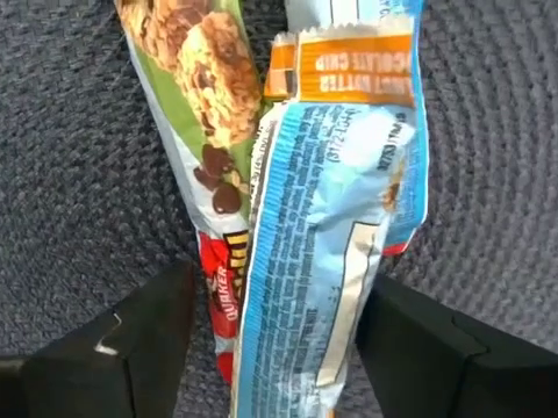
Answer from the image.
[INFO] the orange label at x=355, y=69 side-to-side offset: 1.4 centimetres to the right
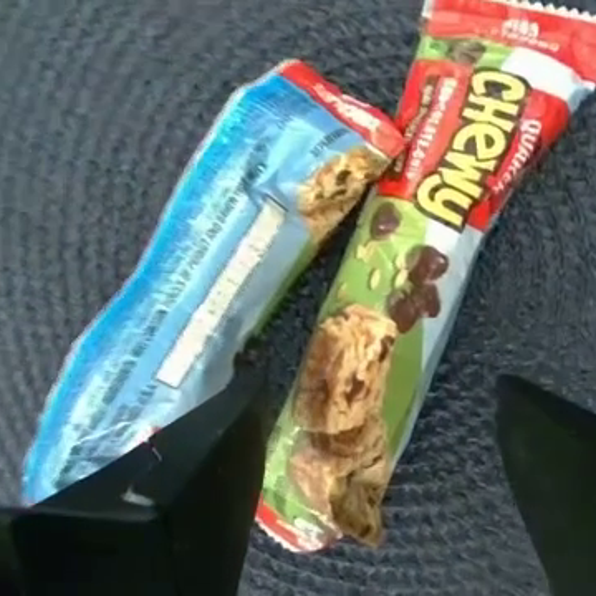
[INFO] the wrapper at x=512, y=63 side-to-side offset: 2.5 centimetres to the right
